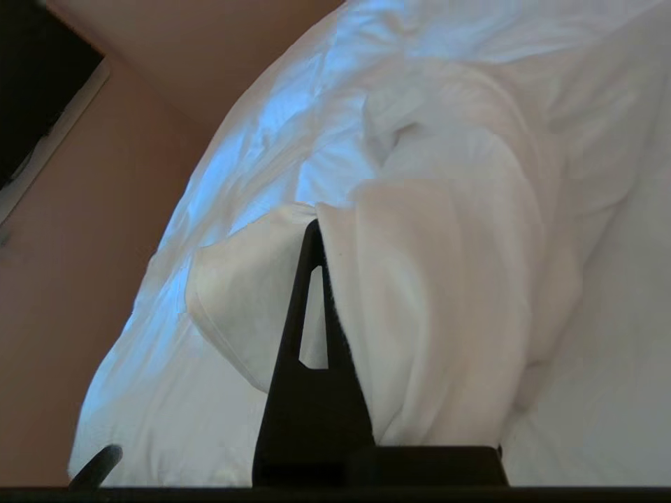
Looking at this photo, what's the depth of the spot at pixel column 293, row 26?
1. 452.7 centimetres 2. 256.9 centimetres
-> 2.
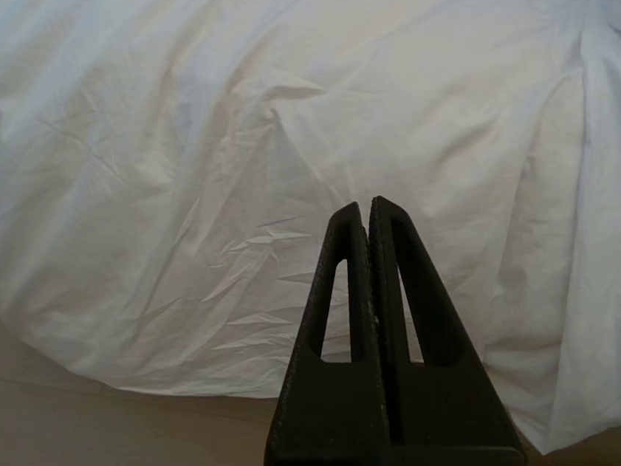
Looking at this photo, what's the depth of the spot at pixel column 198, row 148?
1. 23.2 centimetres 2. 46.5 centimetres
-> 2.
